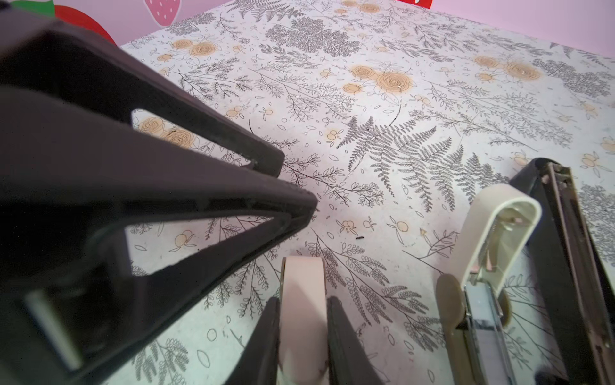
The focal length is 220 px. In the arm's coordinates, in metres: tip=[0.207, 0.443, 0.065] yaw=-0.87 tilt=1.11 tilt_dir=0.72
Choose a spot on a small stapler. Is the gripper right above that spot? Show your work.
Small stapler: at (503, 217)
Going straight down, the gripper lands at: (301, 310)
Error right in the picture ≈ 0.105 m
Error up in the picture ≈ 0.039 m
Picture right, in the arm's axes = (cos(yaw), sin(yaw)) = (cos(-0.87), sin(-0.87)) = (0.645, -0.764)
Picture up, in the arm's axes = (-sin(yaw), cos(yaw)) = (0.764, 0.645)
Move = error right · picture right + error up · picture up = 0.105 · (0.645, -0.764) + 0.039 · (0.764, 0.645) = (0.098, -0.055) m
New position = tip + move = (0.207, 0.443) + (0.098, -0.055) = (0.305, 0.388) m
Length of the move = √(0.098² + (-0.055)²) = 0.112 m
Lined up (within 0.02 m)? 0.112 ≥ 0.02, so no
